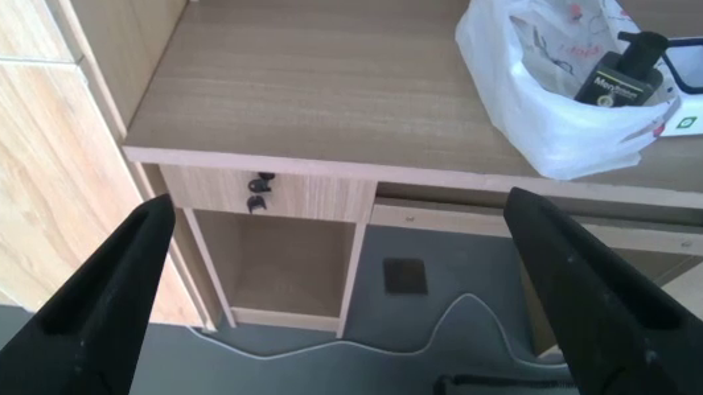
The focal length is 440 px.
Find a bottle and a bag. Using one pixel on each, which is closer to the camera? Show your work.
Bottle: at (624, 79), depth ≈ 45.2 cm
Bag: at (539, 27), depth ≈ 62.9 cm
Comparison: 45.2 < 62.9
Closer: bottle
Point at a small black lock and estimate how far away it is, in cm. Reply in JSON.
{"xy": [258, 201], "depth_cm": 57.0}
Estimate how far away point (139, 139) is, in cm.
52.9
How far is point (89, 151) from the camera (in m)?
0.544
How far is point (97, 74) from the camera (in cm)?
46.6
